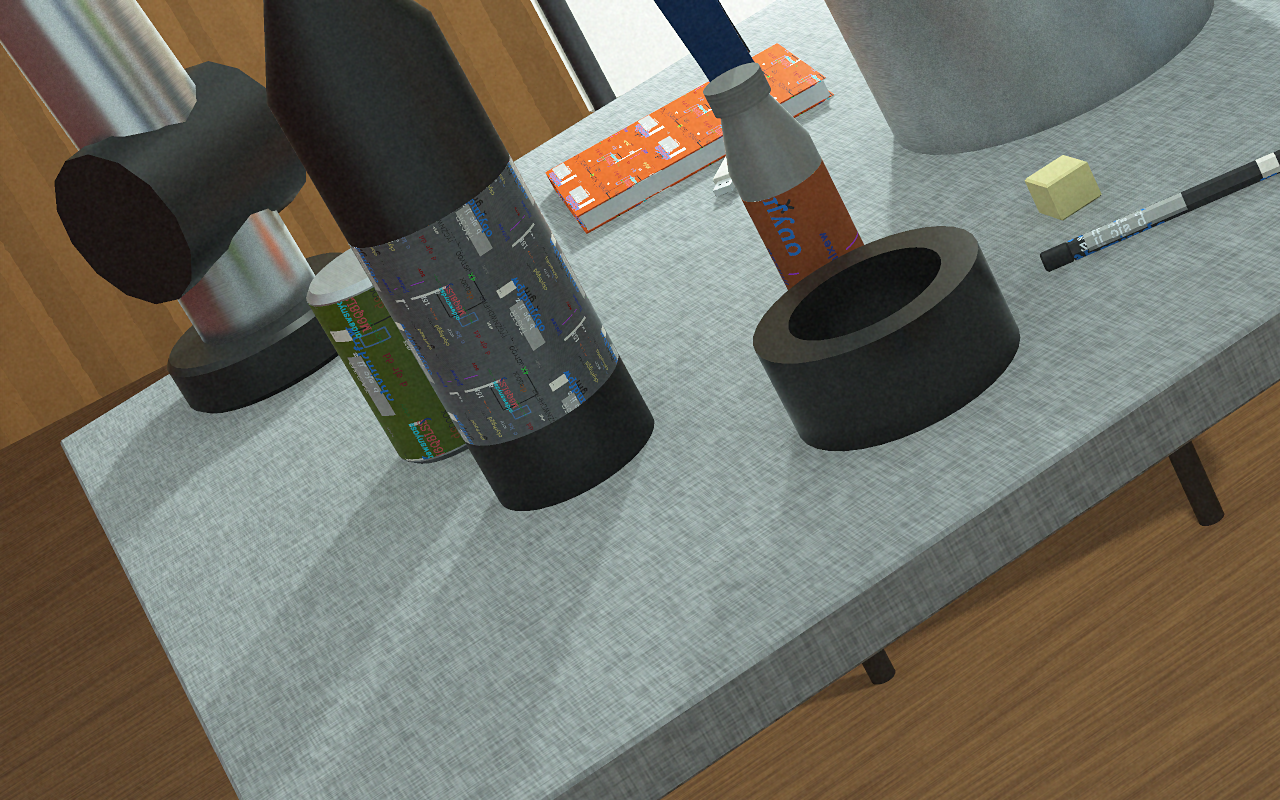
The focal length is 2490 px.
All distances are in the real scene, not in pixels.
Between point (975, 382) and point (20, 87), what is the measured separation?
3.822m

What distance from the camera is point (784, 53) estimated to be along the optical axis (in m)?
1.628

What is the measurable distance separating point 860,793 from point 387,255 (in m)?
1.420

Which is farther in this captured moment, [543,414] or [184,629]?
[184,629]

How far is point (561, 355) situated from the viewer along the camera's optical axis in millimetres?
1190

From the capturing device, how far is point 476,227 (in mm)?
1160

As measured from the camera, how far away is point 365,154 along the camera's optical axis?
1.139m

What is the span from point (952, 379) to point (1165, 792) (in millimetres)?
1249

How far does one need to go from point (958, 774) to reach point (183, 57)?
106.68 inches

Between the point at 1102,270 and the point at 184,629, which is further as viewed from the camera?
the point at 184,629

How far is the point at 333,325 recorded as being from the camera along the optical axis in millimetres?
1306

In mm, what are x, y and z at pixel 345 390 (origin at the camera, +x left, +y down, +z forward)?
(178, -6, 1506)

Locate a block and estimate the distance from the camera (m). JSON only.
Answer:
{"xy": [1063, 187], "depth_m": 1.214}

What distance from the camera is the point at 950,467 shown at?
3.459 feet

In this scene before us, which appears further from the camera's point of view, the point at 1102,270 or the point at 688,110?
the point at 688,110

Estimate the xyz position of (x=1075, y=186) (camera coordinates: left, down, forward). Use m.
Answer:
(-0.213, -0.104, 1.216)

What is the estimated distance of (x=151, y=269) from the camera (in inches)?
60.84

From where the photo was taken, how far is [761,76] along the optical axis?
1.184m
